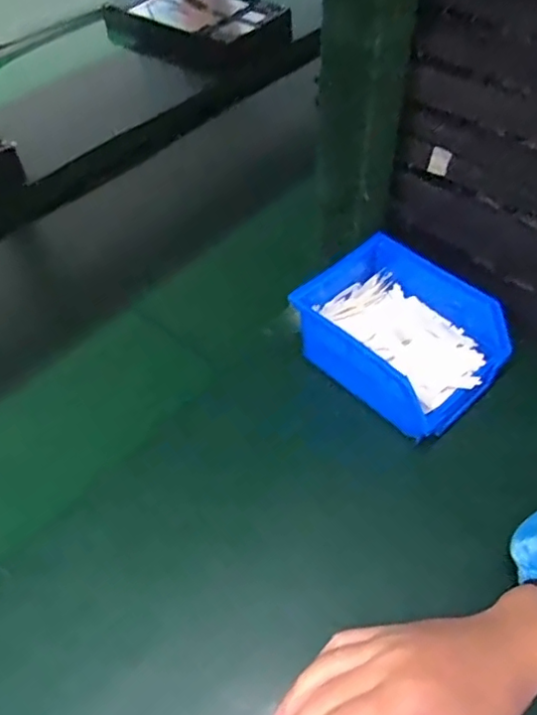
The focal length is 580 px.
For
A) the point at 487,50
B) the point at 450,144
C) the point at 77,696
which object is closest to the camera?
the point at 487,50

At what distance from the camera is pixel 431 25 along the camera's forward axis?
0.425 metres

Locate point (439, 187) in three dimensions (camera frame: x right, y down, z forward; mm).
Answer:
(139, -135, 478)

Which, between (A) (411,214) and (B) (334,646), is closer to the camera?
(B) (334,646)

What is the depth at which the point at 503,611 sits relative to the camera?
1.018ft

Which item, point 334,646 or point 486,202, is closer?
point 334,646

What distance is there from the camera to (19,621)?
0.519m

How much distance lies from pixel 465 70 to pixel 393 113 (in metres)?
0.065

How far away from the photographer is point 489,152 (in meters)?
0.432

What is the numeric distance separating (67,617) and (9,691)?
0.076 m

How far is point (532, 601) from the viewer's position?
1.026 ft

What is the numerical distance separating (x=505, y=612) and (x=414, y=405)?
14.5 cm

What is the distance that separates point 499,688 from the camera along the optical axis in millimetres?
273

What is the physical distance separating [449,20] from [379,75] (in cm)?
6.1

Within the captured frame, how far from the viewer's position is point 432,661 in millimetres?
282

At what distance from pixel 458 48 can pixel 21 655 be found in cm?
59.6

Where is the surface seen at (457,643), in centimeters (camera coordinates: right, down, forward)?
(10.1, 15.3, 29.0)

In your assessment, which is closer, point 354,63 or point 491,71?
point 491,71

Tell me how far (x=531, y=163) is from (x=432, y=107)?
0.085 m

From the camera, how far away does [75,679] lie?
511mm

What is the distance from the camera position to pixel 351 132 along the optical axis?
507 millimetres

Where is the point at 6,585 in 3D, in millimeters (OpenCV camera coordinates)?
(-242, 214, 533)

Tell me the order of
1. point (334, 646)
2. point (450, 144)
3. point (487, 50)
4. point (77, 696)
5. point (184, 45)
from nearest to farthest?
1. point (334, 646)
2. point (487, 50)
3. point (450, 144)
4. point (77, 696)
5. point (184, 45)
